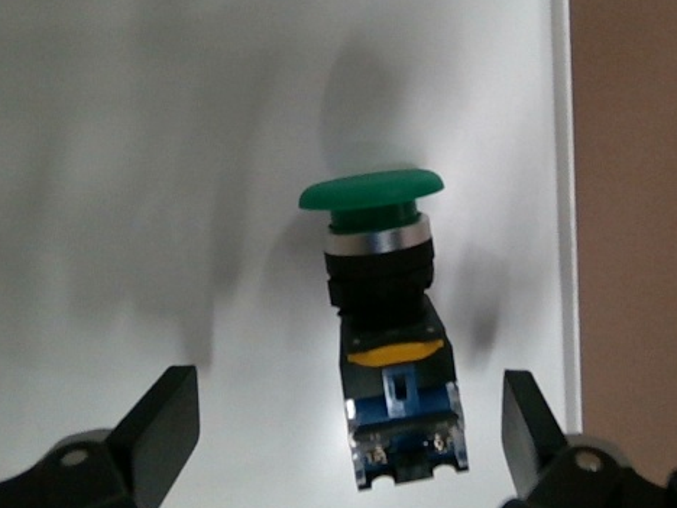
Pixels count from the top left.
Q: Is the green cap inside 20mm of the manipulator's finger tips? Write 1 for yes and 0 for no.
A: 0
